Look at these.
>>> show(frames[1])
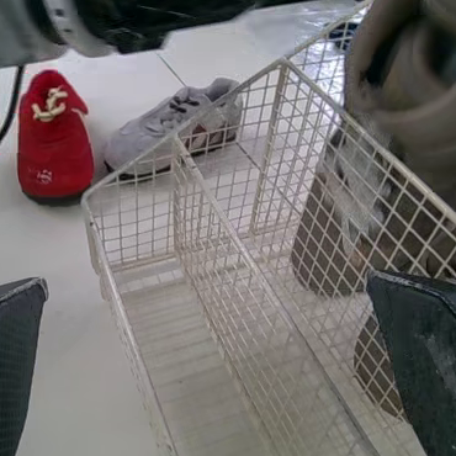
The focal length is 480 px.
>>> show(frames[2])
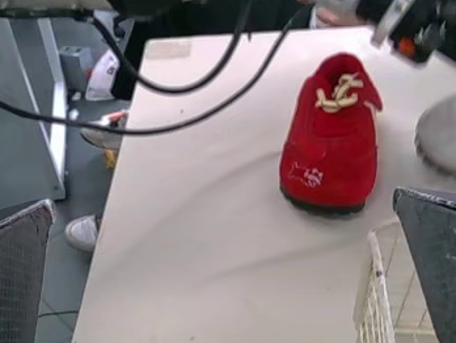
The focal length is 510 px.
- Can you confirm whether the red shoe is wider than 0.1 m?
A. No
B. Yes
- A. No
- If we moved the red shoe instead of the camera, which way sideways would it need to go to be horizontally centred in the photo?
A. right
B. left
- B. left
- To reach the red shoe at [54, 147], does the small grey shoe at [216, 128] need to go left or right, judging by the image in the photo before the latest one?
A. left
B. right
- A. left
